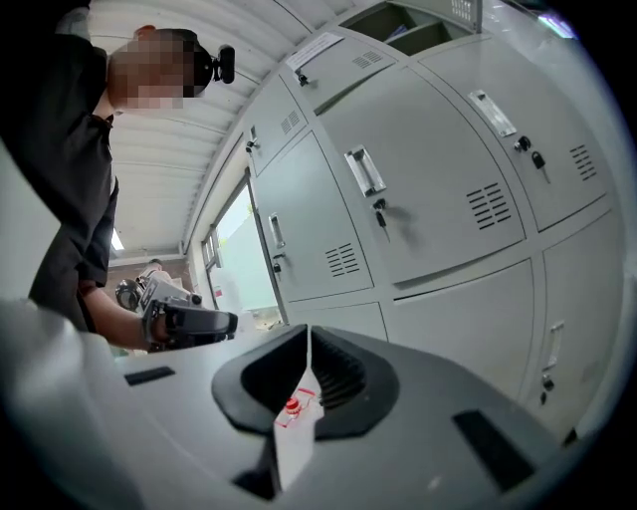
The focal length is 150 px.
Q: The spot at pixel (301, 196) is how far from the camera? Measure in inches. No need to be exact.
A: approximately 15 inches
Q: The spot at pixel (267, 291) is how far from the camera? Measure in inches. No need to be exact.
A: approximately 70 inches
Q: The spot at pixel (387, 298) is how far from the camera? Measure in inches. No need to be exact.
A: approximately 10 inches
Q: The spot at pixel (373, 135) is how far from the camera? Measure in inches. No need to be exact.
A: approximately 10 inches
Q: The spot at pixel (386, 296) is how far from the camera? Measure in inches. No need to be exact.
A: approximately 11 inches
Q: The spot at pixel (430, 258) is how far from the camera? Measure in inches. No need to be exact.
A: approximately 8 inches
